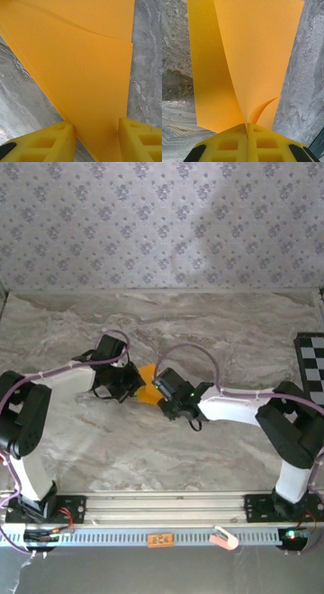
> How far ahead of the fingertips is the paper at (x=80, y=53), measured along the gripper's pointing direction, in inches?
1.1 in.
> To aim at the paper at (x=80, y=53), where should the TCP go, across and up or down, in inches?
0.5 in to the left and 1.5 in up.
